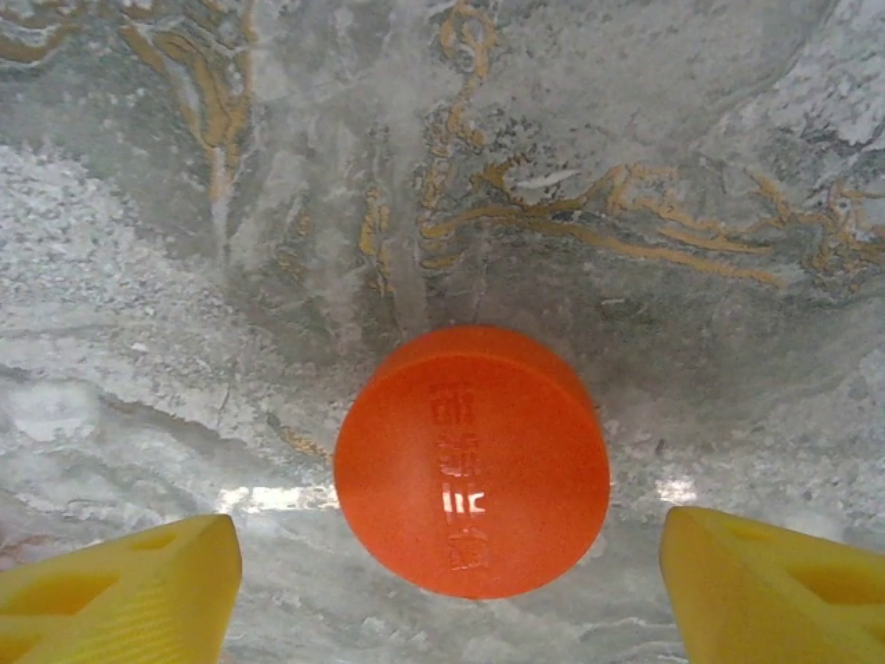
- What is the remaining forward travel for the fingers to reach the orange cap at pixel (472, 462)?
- 0.3 in.
